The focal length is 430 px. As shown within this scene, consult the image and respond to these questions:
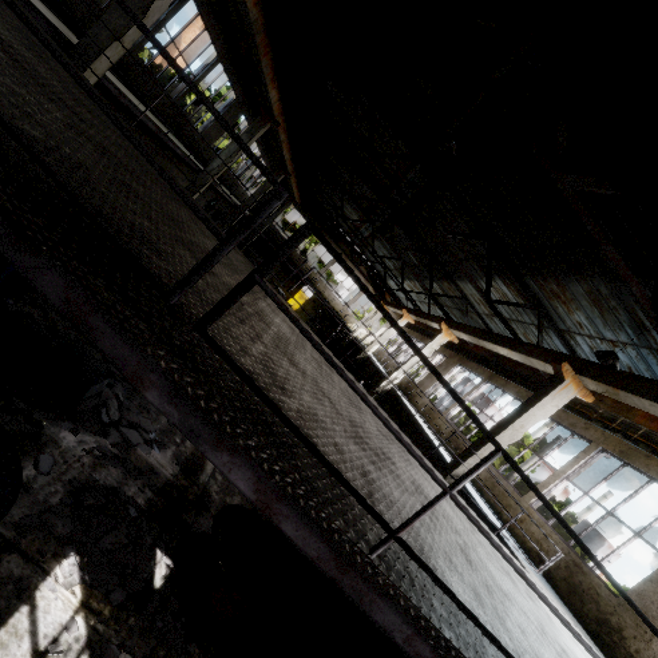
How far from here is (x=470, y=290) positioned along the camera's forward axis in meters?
19.8

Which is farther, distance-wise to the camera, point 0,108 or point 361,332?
point 361,332

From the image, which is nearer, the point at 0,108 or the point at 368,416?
the point at 0,108

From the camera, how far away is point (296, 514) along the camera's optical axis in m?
1.69

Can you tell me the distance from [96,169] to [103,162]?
0.36 m

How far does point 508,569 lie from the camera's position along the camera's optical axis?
5.18m

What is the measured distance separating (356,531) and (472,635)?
0.90 m

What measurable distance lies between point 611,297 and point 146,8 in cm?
1188

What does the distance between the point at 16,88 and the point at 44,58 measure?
91.1 inches

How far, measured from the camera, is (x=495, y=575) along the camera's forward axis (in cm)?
389

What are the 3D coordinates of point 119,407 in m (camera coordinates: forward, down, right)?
(8.31, 1.57, -4.11)

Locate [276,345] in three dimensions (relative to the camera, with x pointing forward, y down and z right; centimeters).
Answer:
(324, 14, -40)

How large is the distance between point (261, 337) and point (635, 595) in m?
9.82

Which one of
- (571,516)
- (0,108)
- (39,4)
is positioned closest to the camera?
(0,108)

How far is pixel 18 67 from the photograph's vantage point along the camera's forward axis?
2902 mm

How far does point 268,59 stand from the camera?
14435 millimetres

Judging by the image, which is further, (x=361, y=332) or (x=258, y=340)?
(x=361, y=332)

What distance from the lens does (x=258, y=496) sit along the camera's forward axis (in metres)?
1.68

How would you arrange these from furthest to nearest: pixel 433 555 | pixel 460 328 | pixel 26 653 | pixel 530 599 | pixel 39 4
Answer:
pixel 460 328 → pixel 39 4 → pixel 530 599 → pixel 26 653 → pixel 433 555

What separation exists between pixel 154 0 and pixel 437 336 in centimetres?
1563

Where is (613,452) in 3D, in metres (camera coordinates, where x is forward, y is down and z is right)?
(11.41, 3.42, 7.73)

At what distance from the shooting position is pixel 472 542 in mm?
4258

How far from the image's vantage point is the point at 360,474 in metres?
2.47
